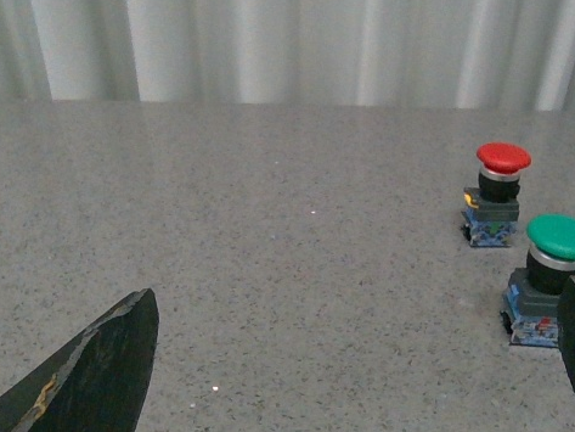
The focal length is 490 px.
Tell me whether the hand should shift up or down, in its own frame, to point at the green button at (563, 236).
Shift down.

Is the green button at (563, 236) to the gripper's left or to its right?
right

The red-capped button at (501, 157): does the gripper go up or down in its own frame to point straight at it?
Move down.

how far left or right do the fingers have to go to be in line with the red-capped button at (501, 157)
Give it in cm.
My estimate is 13 cm to the right.

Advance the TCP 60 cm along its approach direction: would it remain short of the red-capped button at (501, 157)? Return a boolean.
false

